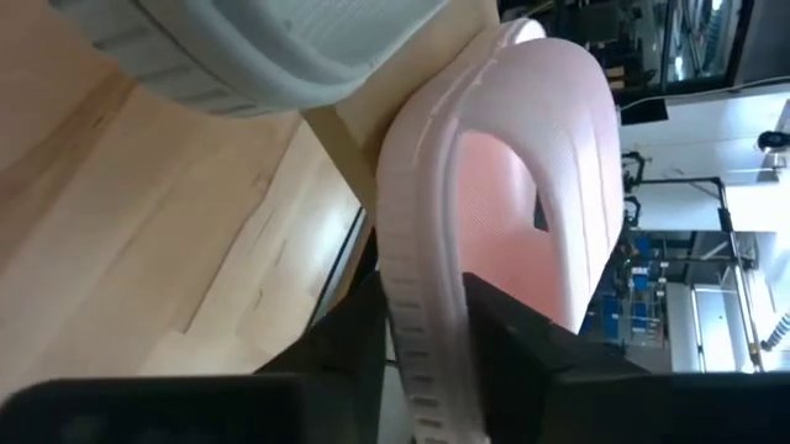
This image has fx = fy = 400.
Seen from the wrist camera, the strap at (574, 147) is offset from the fingertips by 4.1 centimetres to the right.
The along-axis distance from the fingertips to the strap at (574, 147) works out to 1.7 centimetres.
